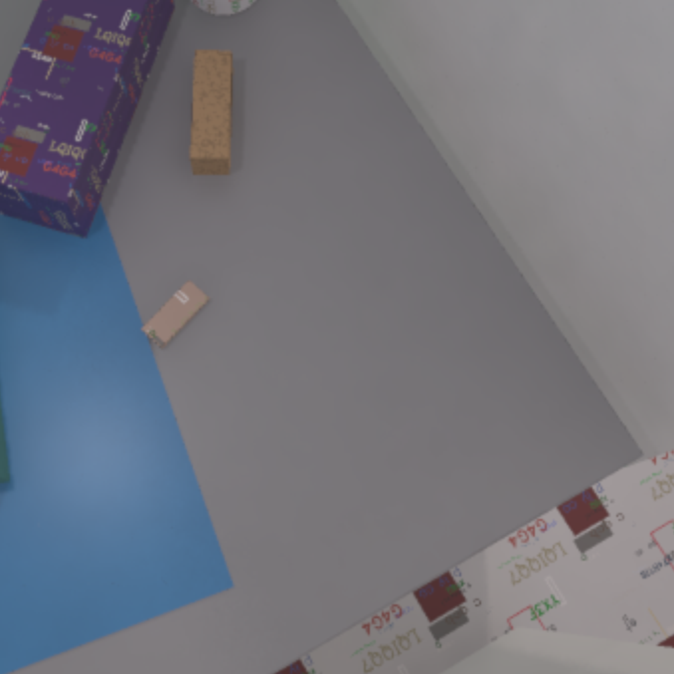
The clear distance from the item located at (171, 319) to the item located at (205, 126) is 91 mm.
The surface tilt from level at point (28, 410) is 0°.
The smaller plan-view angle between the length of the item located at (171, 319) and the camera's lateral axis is 49°.
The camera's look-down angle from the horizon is 74°.
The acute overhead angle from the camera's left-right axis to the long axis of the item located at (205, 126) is 90°.
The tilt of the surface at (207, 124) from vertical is 90°.
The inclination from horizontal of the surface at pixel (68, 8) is 0°.
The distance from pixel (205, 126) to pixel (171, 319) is 153 mm.
